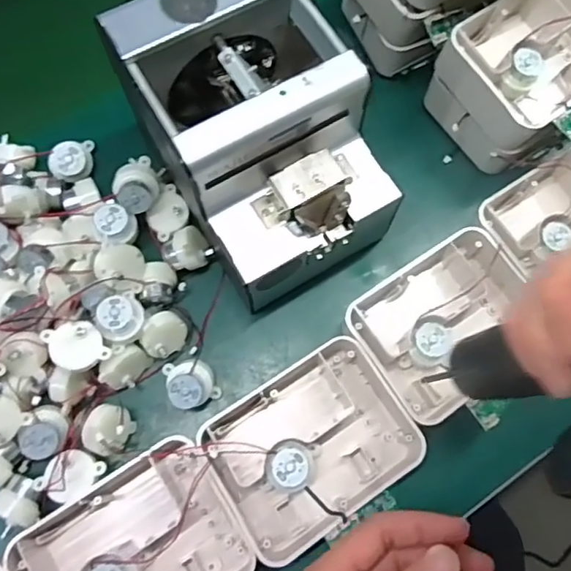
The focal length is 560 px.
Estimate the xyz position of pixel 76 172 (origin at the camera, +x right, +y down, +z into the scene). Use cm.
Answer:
(-16.2, -9.1, 44.1)

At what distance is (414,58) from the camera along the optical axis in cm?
46.5

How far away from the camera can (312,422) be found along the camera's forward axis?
16.18 inches

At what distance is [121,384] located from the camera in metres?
0.402

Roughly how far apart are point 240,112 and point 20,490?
281 mm

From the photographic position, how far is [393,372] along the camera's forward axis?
0.408m

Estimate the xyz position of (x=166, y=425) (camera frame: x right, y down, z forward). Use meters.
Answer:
(-0.084, 0.099, 0.415)

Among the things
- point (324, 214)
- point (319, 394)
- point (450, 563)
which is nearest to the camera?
point (450, 563)

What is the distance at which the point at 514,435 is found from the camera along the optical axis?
15.38 inches

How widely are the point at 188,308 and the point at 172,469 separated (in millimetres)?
116

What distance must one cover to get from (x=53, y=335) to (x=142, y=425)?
9.5 centimetres

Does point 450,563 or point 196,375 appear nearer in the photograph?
point 450,563

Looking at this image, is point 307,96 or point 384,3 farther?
point 384,3

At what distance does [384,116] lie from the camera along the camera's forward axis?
1.595 ft

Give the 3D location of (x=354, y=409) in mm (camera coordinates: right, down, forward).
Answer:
(52, 88, 408)

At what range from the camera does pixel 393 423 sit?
40.6cm

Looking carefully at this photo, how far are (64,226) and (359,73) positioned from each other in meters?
0.243

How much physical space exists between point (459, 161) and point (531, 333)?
296 mm

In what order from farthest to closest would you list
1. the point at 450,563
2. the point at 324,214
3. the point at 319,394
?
the point at 319,394, the point at 324,214, the point at 450,563

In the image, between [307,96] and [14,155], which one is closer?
[307,96]

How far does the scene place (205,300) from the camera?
0.440 metres

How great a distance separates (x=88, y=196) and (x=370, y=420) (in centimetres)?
27.0

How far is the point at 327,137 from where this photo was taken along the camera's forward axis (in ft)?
1.249
